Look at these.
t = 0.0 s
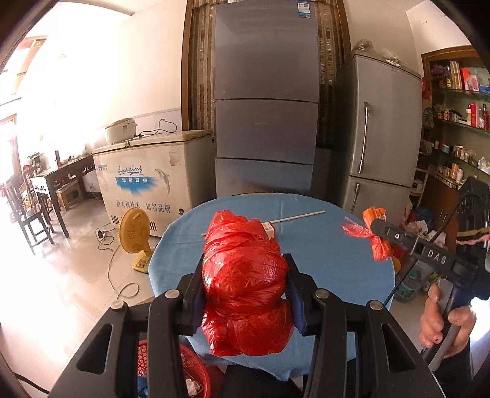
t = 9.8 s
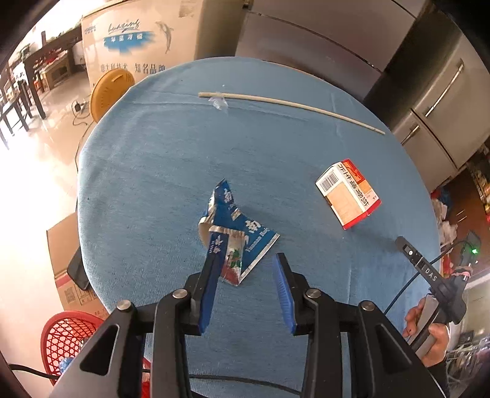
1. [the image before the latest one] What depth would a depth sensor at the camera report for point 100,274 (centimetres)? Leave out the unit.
112.6
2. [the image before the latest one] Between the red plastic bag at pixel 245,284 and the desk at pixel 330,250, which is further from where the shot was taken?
desk
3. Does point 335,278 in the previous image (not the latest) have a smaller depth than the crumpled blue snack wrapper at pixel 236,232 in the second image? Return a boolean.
False
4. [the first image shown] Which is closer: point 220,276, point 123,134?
point 220,276
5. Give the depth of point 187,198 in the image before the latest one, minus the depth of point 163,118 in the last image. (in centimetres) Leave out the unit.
104.6
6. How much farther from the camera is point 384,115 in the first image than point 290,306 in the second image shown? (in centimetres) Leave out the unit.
67.1
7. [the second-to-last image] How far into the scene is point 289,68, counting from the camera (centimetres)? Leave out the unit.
73.8
